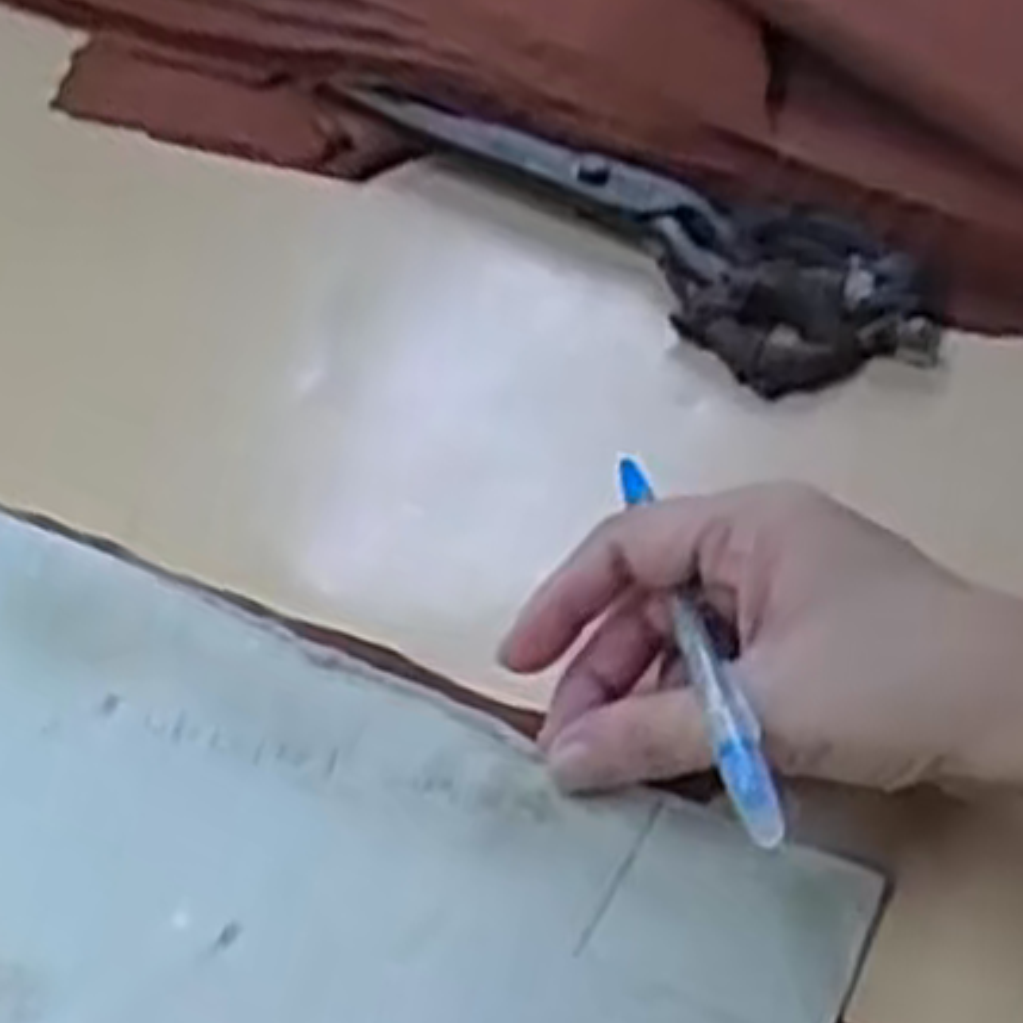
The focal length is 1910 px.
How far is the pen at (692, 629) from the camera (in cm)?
46.4
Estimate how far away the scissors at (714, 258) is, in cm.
66.7
